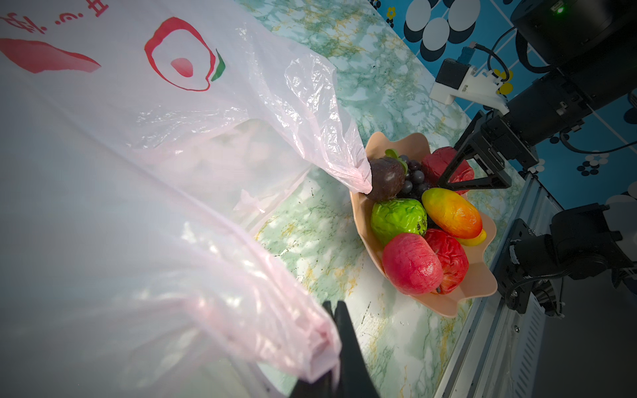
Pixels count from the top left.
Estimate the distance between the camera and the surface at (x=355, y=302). 28.0 cm or so.
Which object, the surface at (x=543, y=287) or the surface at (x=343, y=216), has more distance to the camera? The surface at (x=543, y=287) sits farther back.
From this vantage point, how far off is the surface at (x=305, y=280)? The camera is 26.8 cm from the surface at (x=305, y=280).
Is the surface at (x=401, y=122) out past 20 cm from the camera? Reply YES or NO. YES
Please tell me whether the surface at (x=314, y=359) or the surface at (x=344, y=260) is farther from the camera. the surface at (x=344, y=260)
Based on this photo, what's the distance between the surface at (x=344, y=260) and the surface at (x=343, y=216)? That's roughly 5.9 cm.
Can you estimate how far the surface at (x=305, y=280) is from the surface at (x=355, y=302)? About 7.0 cm.
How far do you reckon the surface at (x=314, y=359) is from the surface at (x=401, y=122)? ~48.5 cm
